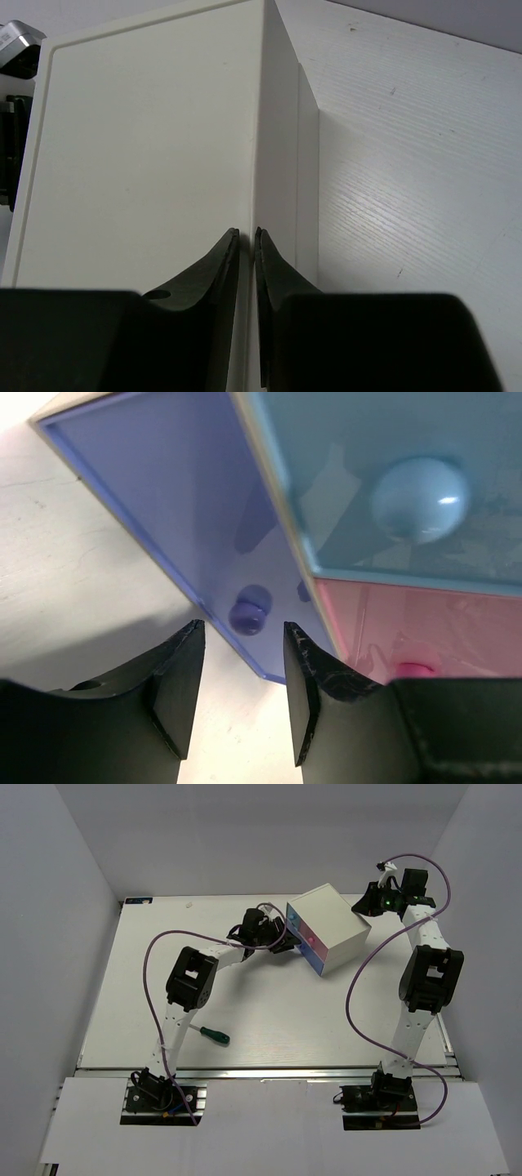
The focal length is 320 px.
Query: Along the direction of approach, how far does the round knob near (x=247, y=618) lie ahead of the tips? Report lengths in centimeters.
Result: 0.6 centimetres
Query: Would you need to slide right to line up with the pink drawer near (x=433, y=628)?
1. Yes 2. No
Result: 1
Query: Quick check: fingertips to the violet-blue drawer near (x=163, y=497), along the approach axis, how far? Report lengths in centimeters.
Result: 1.7 centimetres
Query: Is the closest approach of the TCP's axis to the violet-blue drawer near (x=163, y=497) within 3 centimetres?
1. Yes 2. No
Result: 2
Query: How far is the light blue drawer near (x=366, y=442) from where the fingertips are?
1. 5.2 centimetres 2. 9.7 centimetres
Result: 2
